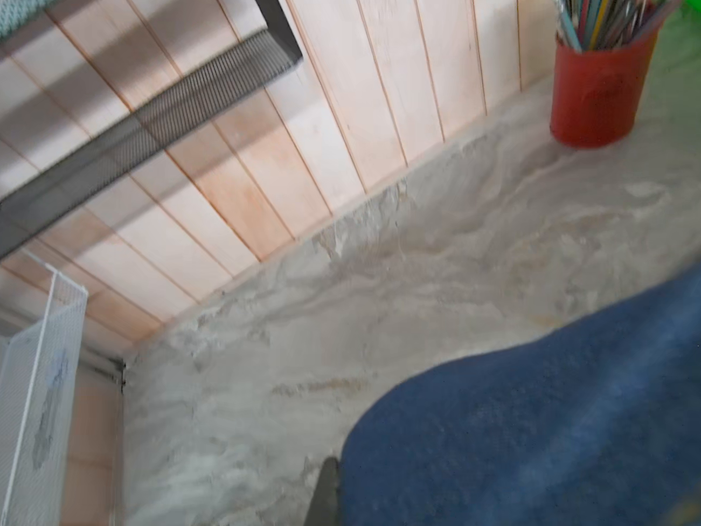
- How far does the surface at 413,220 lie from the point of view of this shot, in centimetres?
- 48.1 centimetres
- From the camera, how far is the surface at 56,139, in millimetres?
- 374 millimetres
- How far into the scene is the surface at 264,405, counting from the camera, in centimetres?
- 42.0 centimetres
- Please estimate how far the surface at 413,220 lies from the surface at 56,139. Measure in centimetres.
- 40.8 centimetres
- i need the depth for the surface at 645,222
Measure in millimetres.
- 368 millimetres
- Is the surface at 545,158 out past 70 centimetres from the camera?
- no
